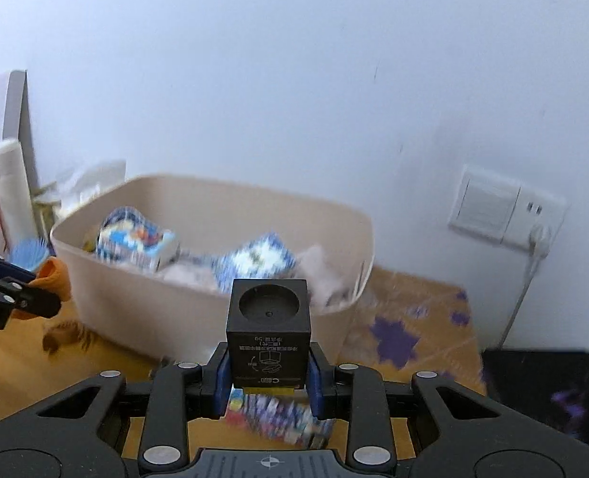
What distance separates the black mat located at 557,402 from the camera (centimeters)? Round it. 38 cm.
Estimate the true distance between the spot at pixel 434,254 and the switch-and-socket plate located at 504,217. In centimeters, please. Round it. 12 cm.
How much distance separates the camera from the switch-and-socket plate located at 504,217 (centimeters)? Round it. 45 cm.
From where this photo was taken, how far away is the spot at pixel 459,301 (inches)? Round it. 19 in.
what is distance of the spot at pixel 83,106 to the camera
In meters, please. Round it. 0.54 m.
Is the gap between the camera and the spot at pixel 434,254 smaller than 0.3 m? No.
